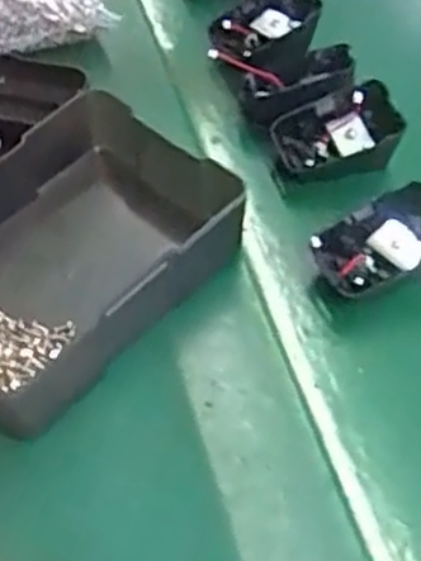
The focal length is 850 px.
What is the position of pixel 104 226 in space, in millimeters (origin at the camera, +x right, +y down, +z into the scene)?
(-59, -30, 468)

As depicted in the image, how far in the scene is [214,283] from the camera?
16.71 inches

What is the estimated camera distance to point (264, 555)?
0.36 metres

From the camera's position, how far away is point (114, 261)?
45.7 cm

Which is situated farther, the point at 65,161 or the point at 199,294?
the point at 65,161

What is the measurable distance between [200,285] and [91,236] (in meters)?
0.08

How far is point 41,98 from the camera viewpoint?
0.50 metres

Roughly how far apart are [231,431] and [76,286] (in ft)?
0.38

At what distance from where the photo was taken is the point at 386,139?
47.2 cm

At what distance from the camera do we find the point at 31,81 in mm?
503

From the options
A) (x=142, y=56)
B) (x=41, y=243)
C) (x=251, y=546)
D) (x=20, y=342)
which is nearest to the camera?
(x=251, y=546)

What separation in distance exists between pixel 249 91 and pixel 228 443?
22.8cm

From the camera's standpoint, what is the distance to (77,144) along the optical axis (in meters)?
0.48

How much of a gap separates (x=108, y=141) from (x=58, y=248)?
0.227ft

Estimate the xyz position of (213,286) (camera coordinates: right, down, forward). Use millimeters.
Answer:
(1, 3, 424)

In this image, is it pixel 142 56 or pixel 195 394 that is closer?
pixel 195 394

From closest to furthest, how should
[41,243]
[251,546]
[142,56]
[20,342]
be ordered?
[251,546] < [20,342] < [41,243] < [142,56]

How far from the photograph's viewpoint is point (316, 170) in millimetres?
487

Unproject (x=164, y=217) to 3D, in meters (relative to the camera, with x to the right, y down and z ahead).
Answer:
(-0.026, -0.036, 0.475)

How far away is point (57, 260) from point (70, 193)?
0.04 meters

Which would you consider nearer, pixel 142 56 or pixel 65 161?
pixel 65 161

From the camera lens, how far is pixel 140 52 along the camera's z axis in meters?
0.54

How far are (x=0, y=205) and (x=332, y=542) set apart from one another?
0.787ft
